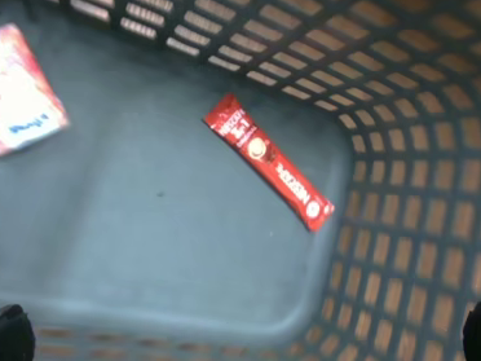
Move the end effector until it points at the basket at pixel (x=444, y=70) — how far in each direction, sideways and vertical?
right by 13.2cm and up by 1.4cm
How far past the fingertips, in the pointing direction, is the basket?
21.8cm
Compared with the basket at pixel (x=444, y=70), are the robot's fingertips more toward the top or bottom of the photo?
bottom
